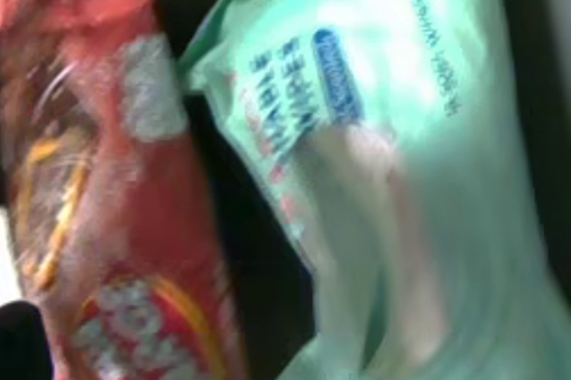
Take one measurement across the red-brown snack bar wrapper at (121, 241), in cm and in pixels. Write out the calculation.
Physical size ≈ 3.5 cm
Opposite edges: (19, 264), (211, 222)
Size in the image = √((211 - 19)² + (264 - 222)²) = 197 px
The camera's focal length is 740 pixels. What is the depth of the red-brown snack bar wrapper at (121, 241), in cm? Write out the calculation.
Distance from the camera = focal length × physical size / size in the image = 740 × 3.5 / 197 = 13.1 cm
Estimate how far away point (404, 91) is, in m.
0.133
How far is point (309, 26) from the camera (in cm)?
13.8
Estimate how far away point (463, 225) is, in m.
0.133
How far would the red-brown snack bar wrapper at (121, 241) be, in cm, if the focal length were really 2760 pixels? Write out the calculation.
Distance from the camera = focal length × physical size / size in the image = 2760 × 3.5 / 197 = 49.0 cm
